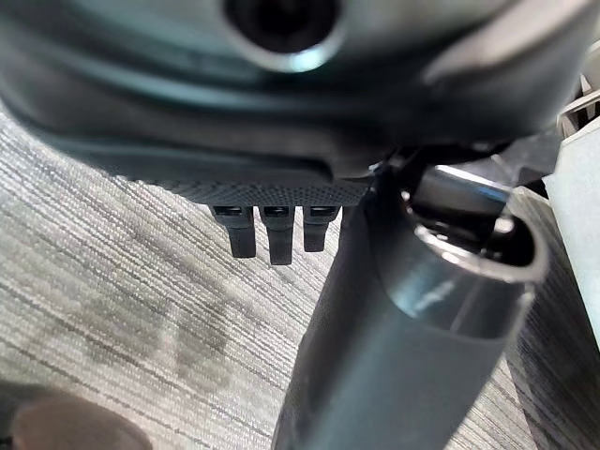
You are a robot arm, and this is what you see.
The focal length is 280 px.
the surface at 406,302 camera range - 2.4 in
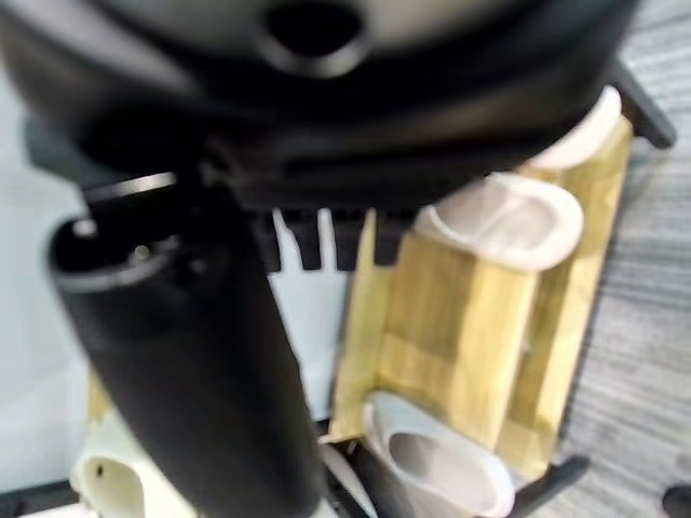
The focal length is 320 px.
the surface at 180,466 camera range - 3.3 in
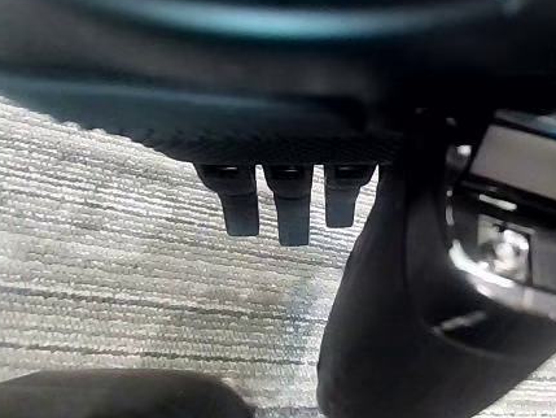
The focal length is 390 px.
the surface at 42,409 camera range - 6.4 in
